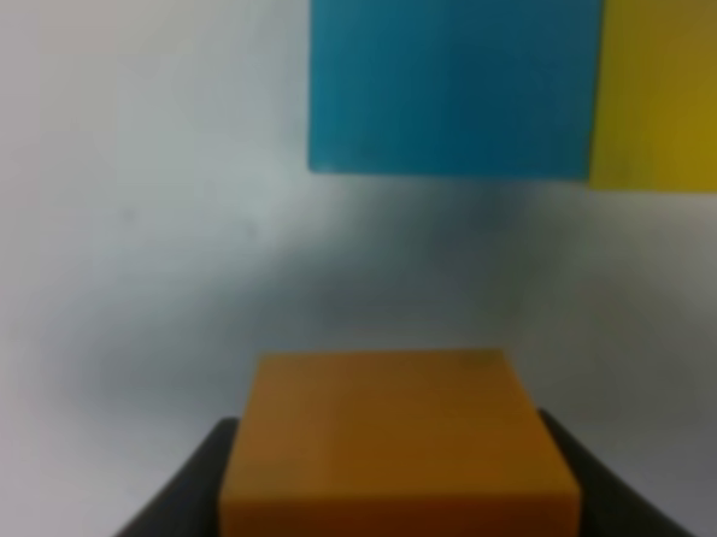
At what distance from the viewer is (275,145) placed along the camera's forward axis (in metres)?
0.15

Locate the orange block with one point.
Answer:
[397,440]

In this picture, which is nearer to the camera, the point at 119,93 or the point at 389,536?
the point at 389,536

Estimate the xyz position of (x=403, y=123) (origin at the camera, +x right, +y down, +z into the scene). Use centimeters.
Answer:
(0.6, -2.1, 10.6)

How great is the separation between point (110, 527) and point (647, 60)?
99 millimetres

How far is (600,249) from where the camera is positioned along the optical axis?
152 mm

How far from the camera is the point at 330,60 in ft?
0.35

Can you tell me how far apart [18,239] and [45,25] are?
4.4cm

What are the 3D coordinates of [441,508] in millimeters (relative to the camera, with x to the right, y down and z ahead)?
(11, 31, 94)

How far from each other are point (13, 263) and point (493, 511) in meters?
0.11

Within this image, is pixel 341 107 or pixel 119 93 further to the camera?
pixel 119 93

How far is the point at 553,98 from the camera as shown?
0.10 m

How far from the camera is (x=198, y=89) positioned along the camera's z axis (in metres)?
0.15

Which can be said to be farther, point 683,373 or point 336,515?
point 683,373

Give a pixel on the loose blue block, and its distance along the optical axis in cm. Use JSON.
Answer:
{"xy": [451, 74], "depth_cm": 10.5}

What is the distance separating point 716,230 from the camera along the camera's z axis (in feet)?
0.49

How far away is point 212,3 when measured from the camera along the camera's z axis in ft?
0.48

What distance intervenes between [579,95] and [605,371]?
0.07m

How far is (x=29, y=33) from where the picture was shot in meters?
0.15
